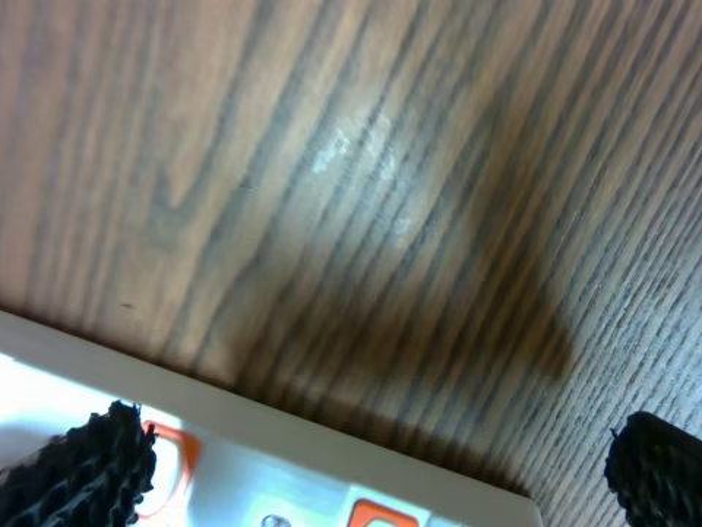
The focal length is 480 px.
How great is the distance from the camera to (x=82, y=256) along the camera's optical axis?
0.439 feet

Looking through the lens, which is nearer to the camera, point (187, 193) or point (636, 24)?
point (636, 24)

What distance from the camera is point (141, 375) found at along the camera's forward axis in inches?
5.06

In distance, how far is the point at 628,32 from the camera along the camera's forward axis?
0.09m

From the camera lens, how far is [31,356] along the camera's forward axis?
0.13 m

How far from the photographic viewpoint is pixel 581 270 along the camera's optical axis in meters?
0.10

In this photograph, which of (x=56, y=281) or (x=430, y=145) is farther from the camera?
(x=56, y=281)

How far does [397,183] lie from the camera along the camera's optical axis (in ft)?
0.36

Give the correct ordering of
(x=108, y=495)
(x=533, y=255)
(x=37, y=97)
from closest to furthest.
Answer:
(x=108, y=495) < (x=533, y=255) < (x=37, y=97)

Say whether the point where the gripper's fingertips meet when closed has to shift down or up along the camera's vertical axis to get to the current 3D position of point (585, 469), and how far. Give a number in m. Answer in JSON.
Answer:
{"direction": "down", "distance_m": 0.018}

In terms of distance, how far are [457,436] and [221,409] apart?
6.1 cm

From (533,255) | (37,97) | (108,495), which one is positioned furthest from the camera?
(37,97)

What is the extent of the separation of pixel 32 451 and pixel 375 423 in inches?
3.20

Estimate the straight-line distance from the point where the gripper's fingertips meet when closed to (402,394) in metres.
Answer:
0.03

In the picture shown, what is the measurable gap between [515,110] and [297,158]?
0.05 m

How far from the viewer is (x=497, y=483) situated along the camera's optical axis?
4.76 inches

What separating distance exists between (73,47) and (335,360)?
3.99 inches

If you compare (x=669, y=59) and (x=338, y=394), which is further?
(x=338, y=394)

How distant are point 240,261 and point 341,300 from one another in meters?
0.03

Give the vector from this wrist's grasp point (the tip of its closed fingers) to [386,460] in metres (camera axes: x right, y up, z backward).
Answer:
(0.001, -0.015, -0.024)

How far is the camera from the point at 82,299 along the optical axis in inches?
5.39

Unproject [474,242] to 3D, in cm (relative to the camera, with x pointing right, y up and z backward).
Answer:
(2.9, 0.5, -10.9)

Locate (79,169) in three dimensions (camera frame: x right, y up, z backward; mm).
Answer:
(-70, 24, -128)

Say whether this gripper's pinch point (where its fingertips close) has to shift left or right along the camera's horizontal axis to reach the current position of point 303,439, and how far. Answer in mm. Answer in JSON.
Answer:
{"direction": "left", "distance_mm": 20}

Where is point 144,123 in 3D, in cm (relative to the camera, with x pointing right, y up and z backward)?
(-5.1, 3.5, -12.1)

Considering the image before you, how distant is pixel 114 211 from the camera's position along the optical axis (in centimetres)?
12.9
